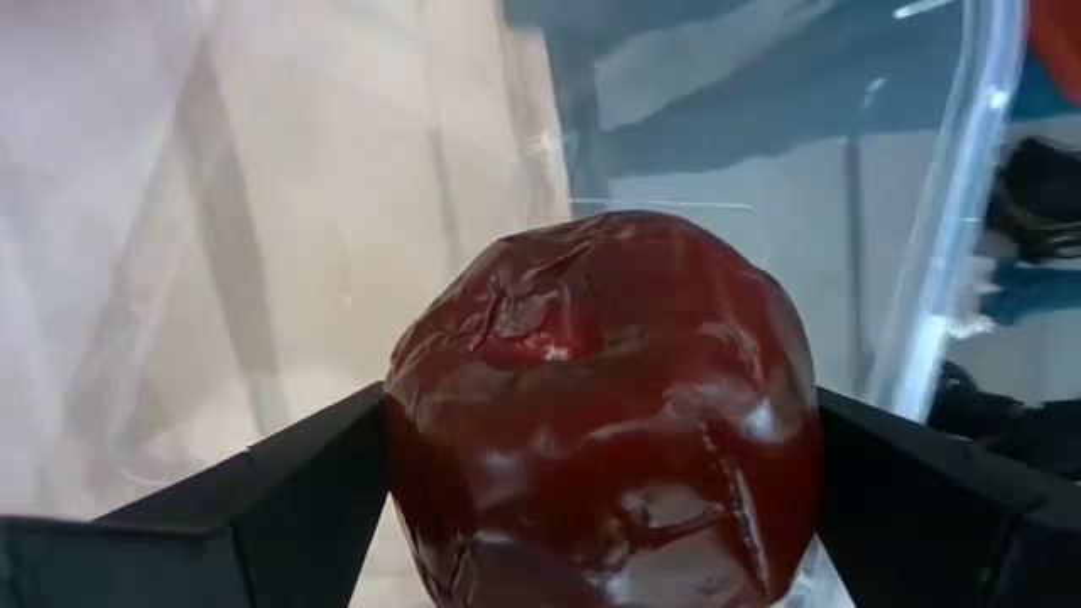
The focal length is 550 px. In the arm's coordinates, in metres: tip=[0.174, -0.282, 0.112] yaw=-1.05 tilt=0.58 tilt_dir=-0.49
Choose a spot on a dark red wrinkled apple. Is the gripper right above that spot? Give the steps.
Dark red wrinkled apple: at (600, 424)
Spot straight below the gripper: (594, 405)
Offset right in the image: about -0.022 m
Offset up in the image: about 0.007 m (measured in the arm's xy plane; from this camera angle, the point appears below the landing spot)
Image right, in the arm's axes = (cos(yaw), sin(yaw)) = (cos(-1.05), sin(-1.05)) = (0.498, -0.867)
Image up, in the arm's axes = (-sin(yaw), cos(yaw)) = (0.867, 0.498)
Move = offset right * image right + offset up * image up = -0.022 * (0.498, -0.867) + 0.007 * (0.867, 0.498) = (-0.005, 0.023) m
Target = tip + move = (0.174, -0.282) + (-0.005, 0.023) = (0.169, -0.259) m
Distance to move = sqrt((-0.005)^2 + 0.023^2) = 0.024 m
Lined up (within 0.02 m)? 0.024 >= 0.02, so no
